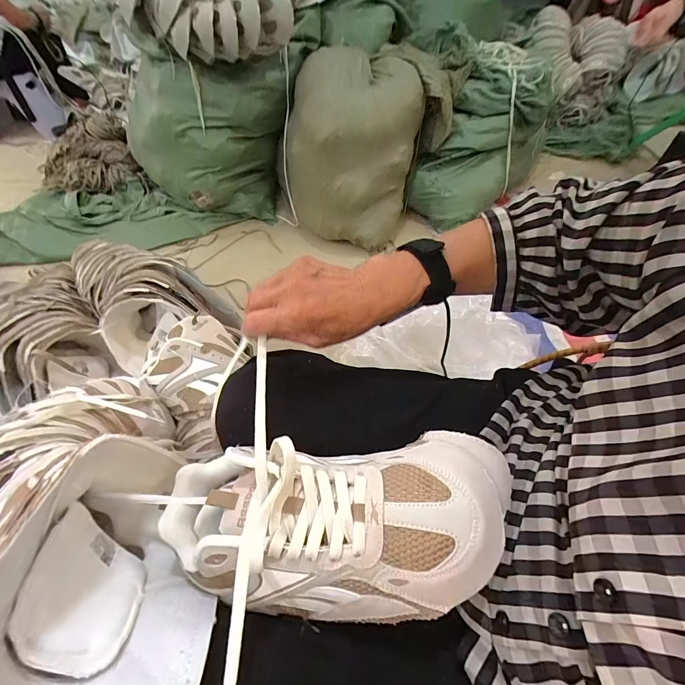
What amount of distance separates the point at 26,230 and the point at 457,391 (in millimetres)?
1544

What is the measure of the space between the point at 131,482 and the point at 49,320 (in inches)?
17.19

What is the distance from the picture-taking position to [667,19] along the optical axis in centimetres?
89.0

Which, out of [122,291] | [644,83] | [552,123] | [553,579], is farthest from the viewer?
[644,83]

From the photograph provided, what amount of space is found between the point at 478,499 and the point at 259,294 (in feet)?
0.740

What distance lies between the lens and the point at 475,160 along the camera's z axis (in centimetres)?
106.2

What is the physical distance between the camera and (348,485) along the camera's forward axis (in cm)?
23.7

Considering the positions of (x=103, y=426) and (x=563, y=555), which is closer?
(x=563, y=555)

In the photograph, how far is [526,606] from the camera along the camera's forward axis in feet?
0.739

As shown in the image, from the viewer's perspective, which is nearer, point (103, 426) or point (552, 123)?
point (103, 426)

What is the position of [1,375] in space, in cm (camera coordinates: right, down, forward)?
(-53.0, 5.1, 53.7)

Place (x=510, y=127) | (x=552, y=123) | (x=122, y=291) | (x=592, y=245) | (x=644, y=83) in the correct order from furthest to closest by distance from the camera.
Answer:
(x=644, y=83) > (x=552, y=123) > (x=510, y=127) > (x=122, y=291) > (x=592, y=245)

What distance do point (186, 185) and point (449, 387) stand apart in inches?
47.89

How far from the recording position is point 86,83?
185.3cm

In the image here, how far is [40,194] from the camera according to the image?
4.897 feet

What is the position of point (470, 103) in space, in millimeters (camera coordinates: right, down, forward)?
(365, -681, 985)

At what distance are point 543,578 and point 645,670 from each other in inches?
2.36

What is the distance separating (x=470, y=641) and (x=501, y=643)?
0.067ft

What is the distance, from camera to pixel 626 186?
0.254 meters

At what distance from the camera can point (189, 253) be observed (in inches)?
47.67

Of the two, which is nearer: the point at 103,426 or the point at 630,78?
the point at 103,426

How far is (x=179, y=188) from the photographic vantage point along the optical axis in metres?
1.270

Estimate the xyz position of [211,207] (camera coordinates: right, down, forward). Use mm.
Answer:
(-467, -482, 1231)
